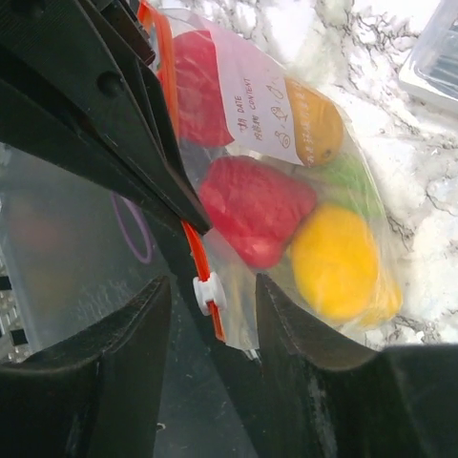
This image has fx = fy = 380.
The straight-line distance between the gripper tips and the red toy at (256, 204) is 0.12 m.
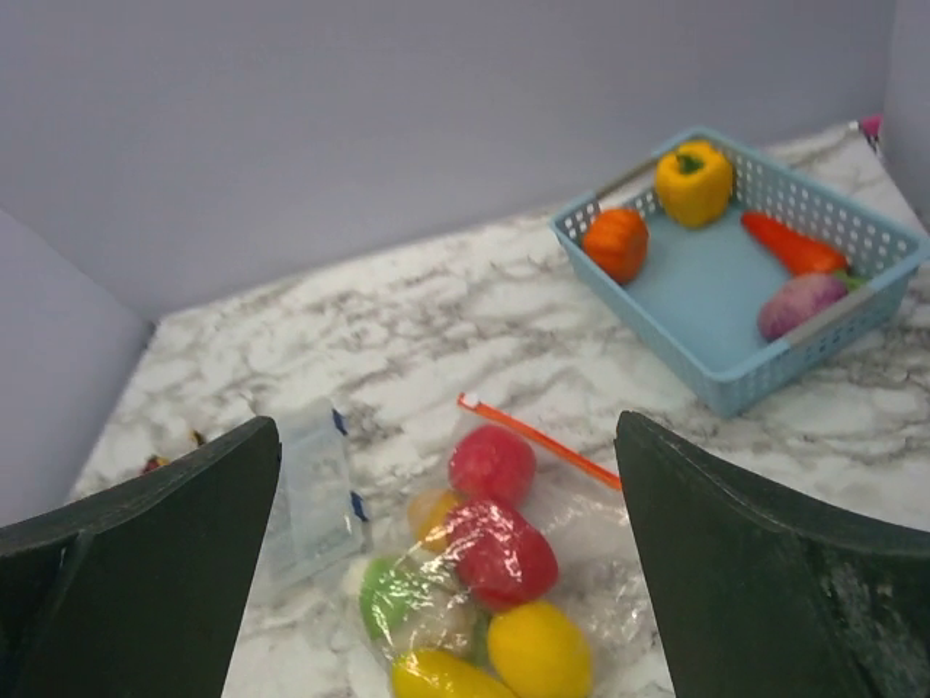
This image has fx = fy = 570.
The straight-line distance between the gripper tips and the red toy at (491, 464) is 0.35 m.
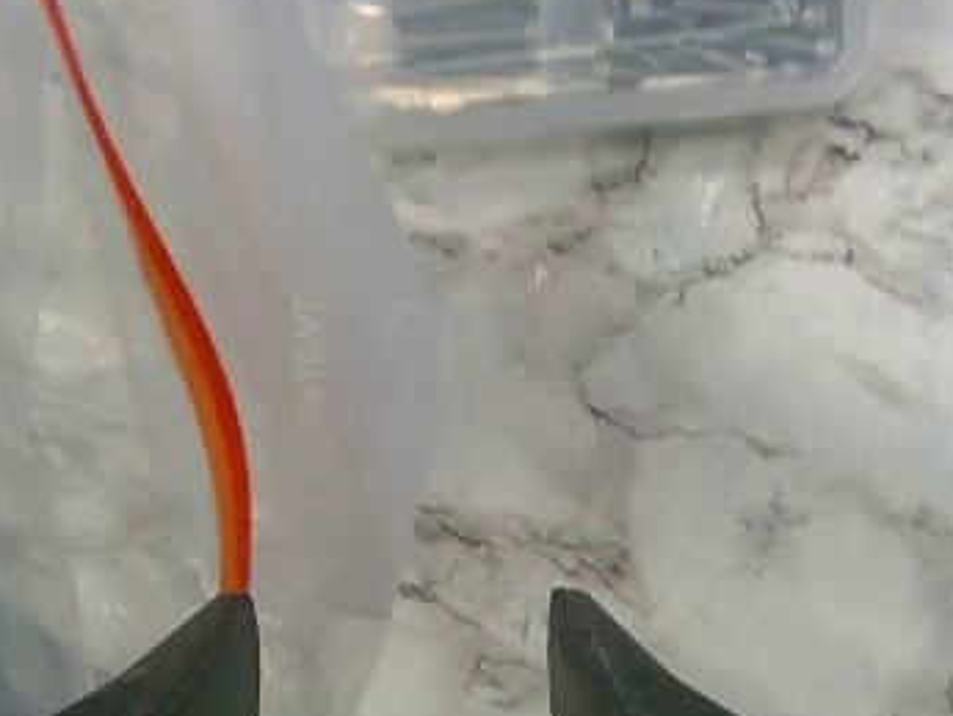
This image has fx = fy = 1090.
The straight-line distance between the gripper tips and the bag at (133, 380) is 0.22 m.
